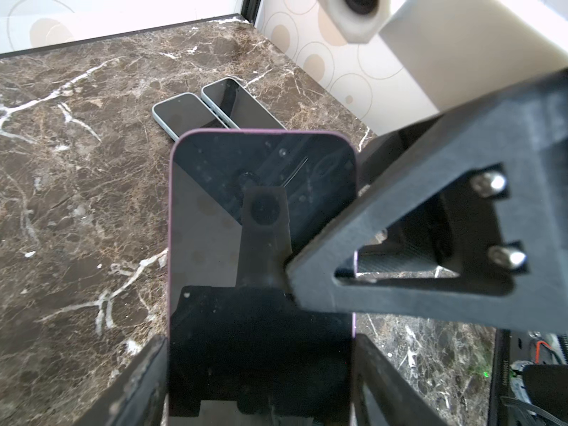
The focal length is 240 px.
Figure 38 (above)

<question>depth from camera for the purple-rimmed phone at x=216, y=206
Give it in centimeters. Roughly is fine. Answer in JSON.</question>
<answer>{"answer_cm": 9}</answer>
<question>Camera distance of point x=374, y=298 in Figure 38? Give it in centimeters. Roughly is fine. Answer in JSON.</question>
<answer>{"answer_cm": 8}</answer>
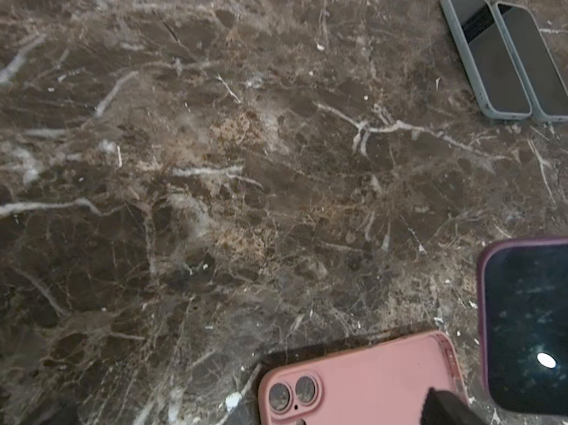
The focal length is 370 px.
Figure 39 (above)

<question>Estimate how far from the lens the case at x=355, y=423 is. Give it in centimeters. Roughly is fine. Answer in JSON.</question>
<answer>{"answer_cm": 23}</answer>
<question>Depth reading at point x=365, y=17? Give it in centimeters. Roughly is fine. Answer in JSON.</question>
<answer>{"answer_cm": 36}</answer>
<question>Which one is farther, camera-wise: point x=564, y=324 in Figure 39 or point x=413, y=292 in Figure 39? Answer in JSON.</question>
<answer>{"answer": "point x=413, y=292 in Figure 39"}</answer>
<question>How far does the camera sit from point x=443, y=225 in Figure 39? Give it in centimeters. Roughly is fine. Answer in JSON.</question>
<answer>{"answer_cm": 32}</answer>
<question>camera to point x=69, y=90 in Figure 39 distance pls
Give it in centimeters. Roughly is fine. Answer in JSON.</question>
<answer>{"answer_cm": 21}</answer>
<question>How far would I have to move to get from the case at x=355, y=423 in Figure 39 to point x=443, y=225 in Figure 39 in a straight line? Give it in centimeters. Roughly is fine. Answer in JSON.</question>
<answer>{"answer_cm": 17}</answer>
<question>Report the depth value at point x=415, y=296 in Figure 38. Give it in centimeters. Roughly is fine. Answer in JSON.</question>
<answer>{"answer_cm": 8}</answer>
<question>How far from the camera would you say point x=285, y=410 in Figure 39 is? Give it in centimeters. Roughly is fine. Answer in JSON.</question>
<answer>{"answer_cm": 21}</answer>
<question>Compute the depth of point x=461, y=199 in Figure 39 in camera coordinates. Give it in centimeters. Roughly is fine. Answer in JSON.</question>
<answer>{"answer_cm": 34}</answer>
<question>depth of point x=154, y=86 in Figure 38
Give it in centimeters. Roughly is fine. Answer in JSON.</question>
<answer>{"answer_cm": 34}</answer>
